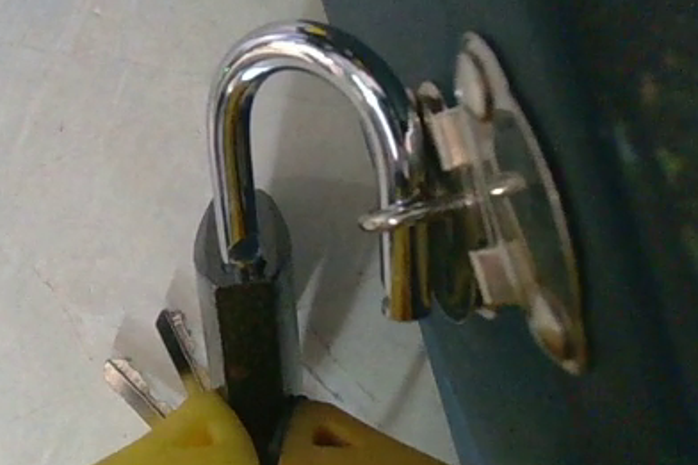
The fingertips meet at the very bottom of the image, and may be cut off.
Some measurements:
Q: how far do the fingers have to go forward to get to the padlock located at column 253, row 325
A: It's 0.6 cm.
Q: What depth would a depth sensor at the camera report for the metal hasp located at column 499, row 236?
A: I'd say 6.4 cm.
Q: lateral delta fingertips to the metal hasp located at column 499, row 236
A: My estimate is 2.0 cm right.
